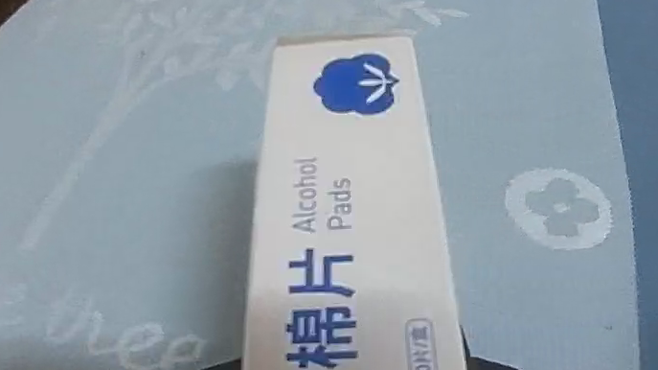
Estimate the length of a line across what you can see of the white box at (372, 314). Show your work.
Real size ~ 3.0 cm
Edge pixels: (246, 314), (457, 314)
Size in the image = 457 - 246 = 211 px
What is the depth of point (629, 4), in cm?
25.2
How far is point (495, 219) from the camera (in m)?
0.165
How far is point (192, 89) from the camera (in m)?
0.202
